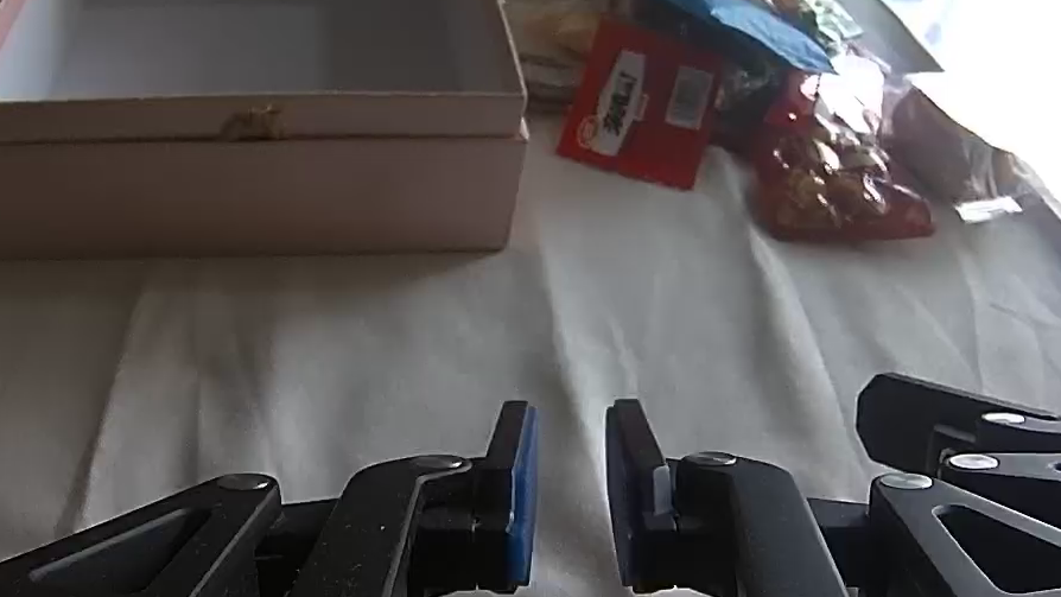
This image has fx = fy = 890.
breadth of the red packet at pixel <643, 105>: 6.1 centimeters
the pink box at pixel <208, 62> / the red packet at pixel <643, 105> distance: 20.0 centimeters
